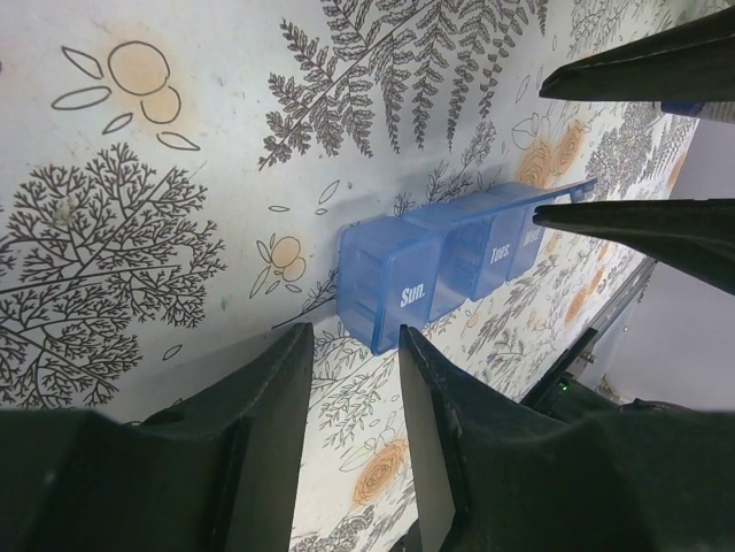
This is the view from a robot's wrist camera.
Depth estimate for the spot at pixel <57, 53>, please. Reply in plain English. 0.076 meters from the camera.
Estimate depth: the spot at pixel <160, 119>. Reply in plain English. The depth is 0.092 meters.
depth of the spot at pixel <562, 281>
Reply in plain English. The camera is 0.345 meters from the spot at pixel <562, 281>.
